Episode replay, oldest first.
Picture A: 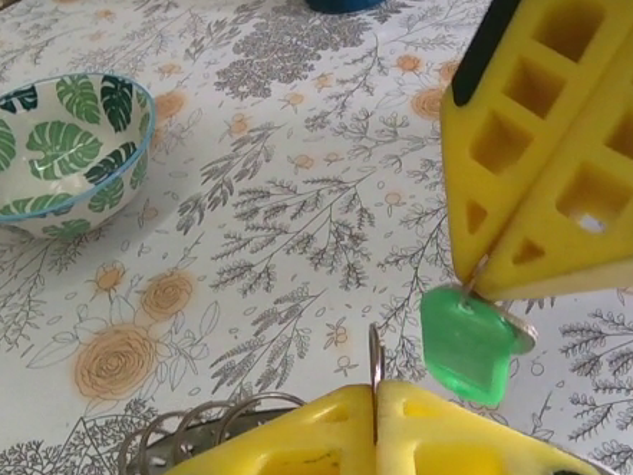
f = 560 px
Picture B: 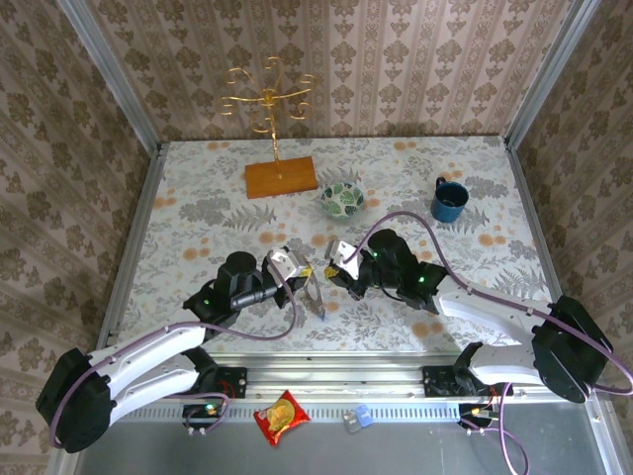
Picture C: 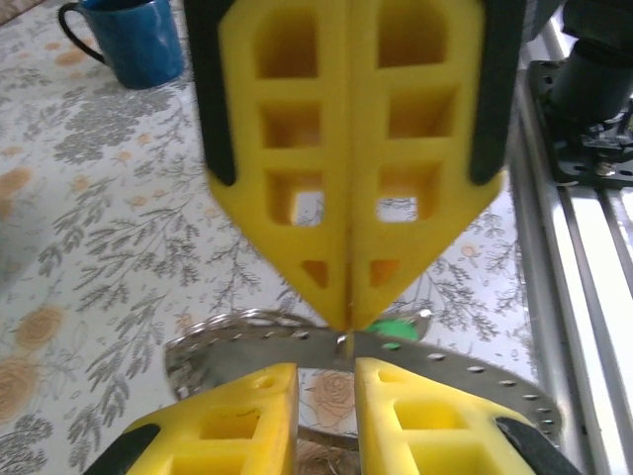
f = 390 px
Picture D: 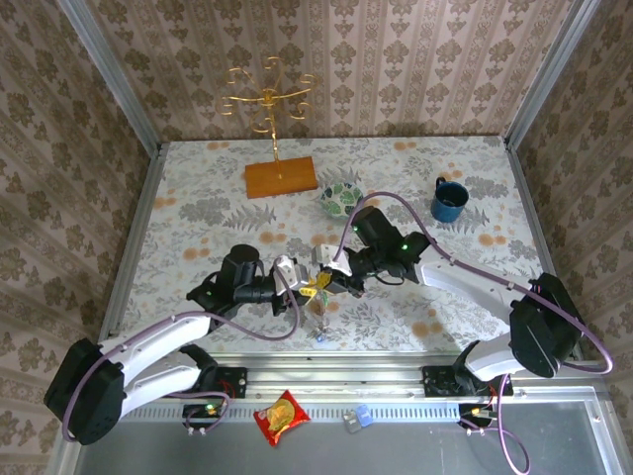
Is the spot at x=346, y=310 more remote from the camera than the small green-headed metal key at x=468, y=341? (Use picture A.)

Yes

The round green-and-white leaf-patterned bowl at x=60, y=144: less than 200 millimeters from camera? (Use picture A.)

No

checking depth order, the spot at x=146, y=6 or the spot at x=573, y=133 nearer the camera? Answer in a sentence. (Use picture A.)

In the depth comparison of the spot at x=146, y=6 and the spot at x=573, y=133, the closer one is the spot at x=573, y=133.

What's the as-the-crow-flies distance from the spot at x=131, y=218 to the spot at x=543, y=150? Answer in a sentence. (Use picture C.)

As the crow flies, the spot at x=131, y=218 to the spot at x=543, y=150 is 366 millimeters.

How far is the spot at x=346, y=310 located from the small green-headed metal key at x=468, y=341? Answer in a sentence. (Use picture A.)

The real-world distance between the spot at x=346, y=310 and the small green-headed metal key at x=468, y=341 is approximately 176 millimeters.

